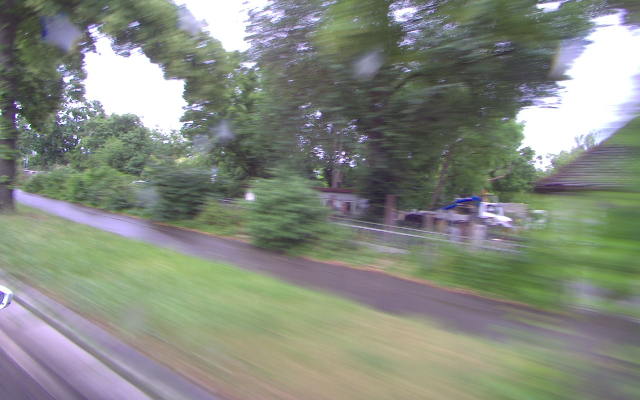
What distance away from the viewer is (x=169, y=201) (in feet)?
35.3

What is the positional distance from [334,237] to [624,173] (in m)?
6.25

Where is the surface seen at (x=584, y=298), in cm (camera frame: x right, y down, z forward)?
(171, 56, 214)

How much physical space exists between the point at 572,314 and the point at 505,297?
0.98 meters

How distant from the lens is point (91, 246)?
5997mm

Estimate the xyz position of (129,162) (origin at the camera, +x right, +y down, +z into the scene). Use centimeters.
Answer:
(-2139, -497, 3657)

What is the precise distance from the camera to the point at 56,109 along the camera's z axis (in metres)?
15.0

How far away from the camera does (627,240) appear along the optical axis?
1.86 m

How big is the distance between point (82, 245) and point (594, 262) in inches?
273

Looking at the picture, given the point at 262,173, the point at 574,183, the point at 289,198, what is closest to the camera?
the point at 289,198

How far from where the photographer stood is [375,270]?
279 inches

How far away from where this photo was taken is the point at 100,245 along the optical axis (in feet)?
20.1

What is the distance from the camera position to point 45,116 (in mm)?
15652

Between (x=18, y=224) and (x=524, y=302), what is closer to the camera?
(x=524, y=302)

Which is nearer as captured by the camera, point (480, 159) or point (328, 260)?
point (328, 260)

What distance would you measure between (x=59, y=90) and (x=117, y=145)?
2670cm

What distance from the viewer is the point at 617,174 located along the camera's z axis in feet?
6.64

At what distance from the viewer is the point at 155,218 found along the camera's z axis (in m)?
11.2

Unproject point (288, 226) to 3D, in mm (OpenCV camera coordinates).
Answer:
(-824, 417, 8189)

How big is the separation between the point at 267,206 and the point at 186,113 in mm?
20390

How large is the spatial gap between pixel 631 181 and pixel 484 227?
16479 mm

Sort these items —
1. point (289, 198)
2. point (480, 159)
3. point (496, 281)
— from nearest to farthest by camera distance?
point (496, 281) → point (289, 198) → point (480, 159)

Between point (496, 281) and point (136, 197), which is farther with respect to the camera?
point (136, 197)
